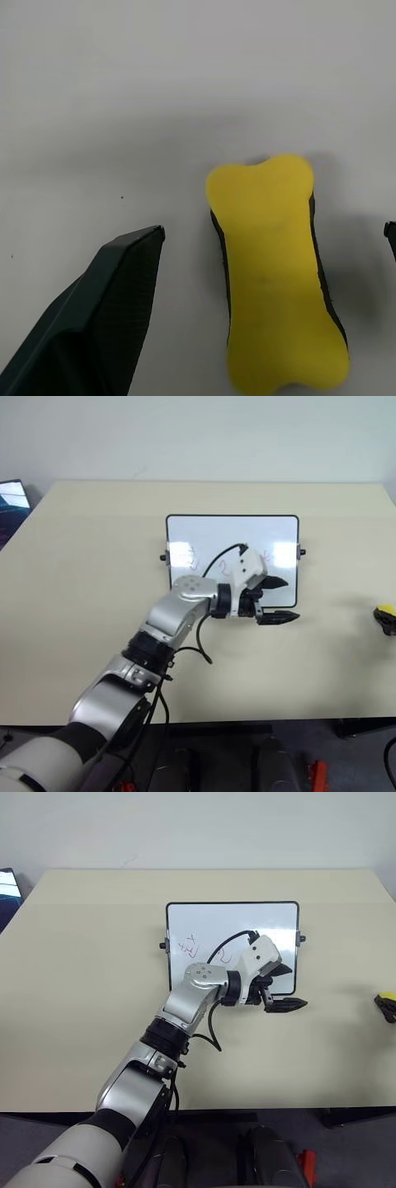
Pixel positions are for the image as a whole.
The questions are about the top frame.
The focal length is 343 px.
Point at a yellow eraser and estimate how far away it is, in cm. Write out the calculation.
Pixel: (276, 277)
Edge pixels: (251, 165), (292, 384)
Apparent span = √((292 - 251)² + (384 - 165)²) = 223 px
True span ≈ 6.3 cm
Depth = focal length · true span / apparent span = 343 · 6.3 / 223 = 9.7 cm
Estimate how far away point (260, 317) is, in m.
0.093
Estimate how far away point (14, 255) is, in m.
0.123
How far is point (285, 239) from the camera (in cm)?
10.0
